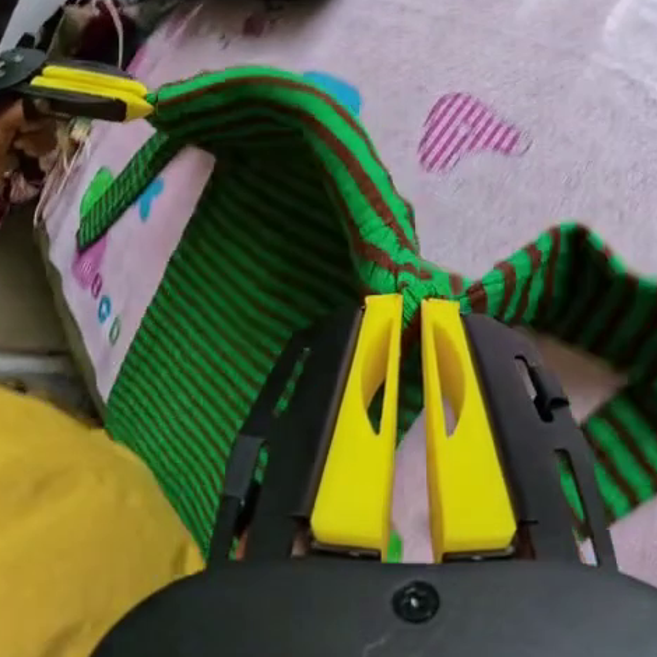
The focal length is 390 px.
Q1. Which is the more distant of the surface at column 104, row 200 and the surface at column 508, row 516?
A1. The surface at column 104, row 200

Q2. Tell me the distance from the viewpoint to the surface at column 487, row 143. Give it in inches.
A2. 11.2 in

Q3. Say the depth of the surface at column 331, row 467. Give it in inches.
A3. 2.9 in

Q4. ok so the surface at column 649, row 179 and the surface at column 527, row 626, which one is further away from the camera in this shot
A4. The surface at column 649, row 179

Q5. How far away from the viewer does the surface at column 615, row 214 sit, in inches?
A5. 8.9 in

